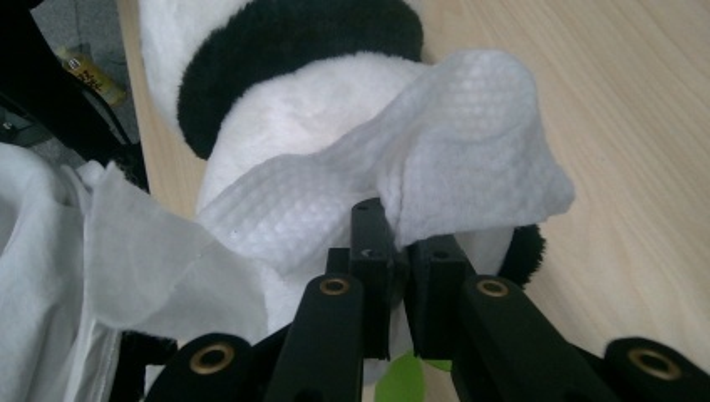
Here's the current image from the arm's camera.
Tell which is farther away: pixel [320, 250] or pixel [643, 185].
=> pixel [643, 185]
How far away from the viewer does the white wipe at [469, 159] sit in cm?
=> 9.7 centimetres
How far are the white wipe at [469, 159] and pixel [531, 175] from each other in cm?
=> 1.7 centimetres
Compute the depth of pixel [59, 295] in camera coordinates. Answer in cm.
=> 26.0 centimetres
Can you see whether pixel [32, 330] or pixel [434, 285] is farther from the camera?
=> pixel [32, 330]
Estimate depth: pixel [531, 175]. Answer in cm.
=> 9.7 centimetres
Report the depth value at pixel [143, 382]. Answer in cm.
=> 29.9 centimetres
